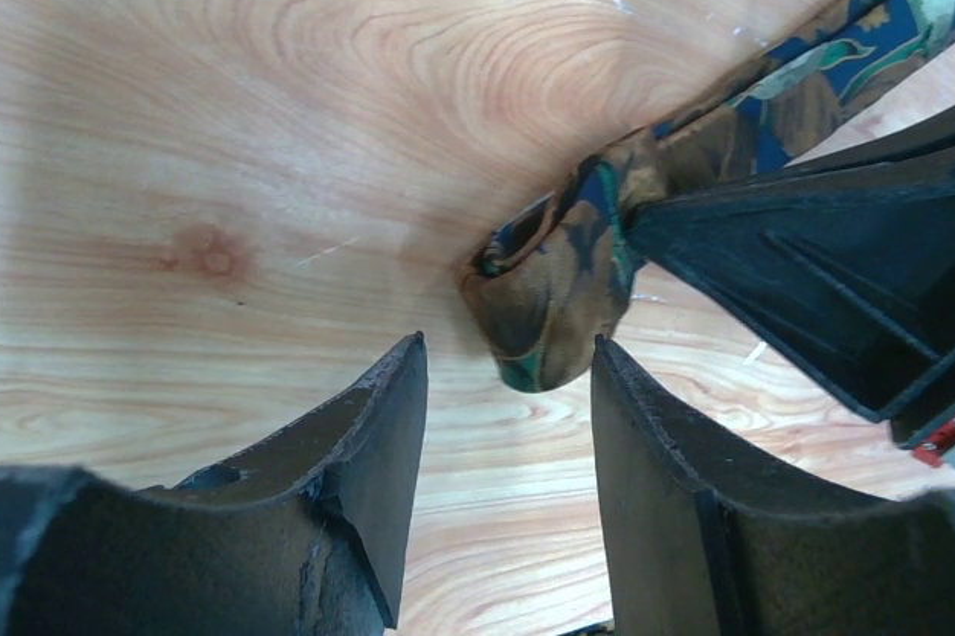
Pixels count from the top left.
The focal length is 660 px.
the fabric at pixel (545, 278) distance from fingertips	2cm.
